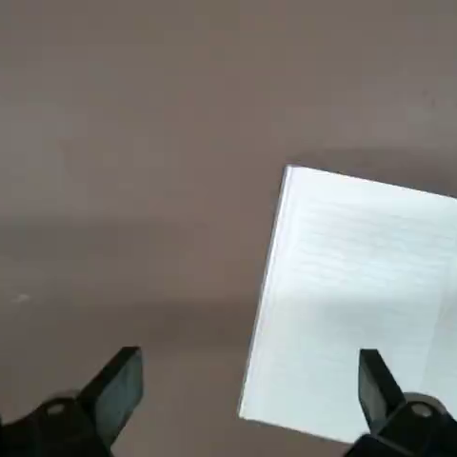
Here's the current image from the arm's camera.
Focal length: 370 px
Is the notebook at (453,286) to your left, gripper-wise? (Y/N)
N
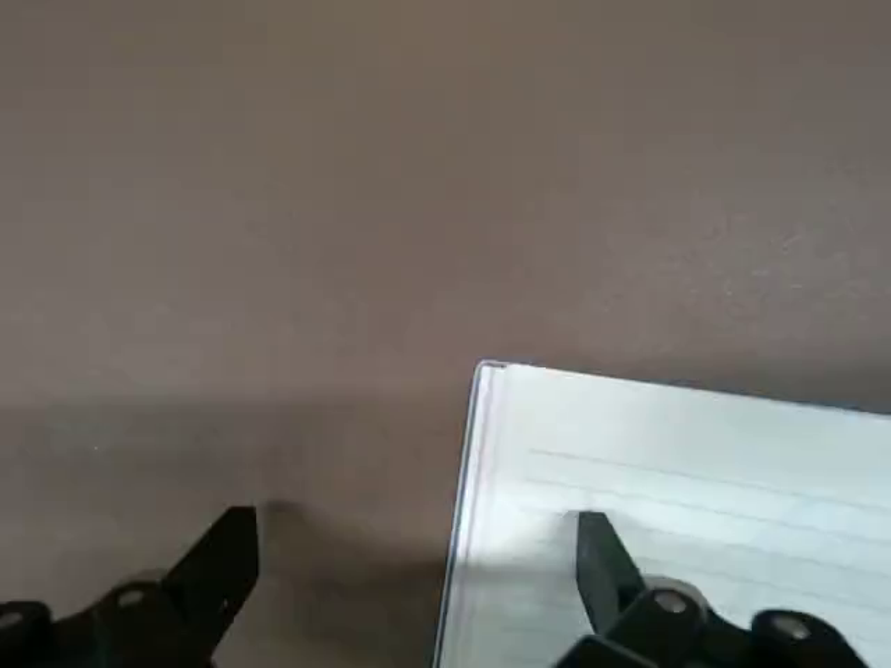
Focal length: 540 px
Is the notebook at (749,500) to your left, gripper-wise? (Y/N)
N
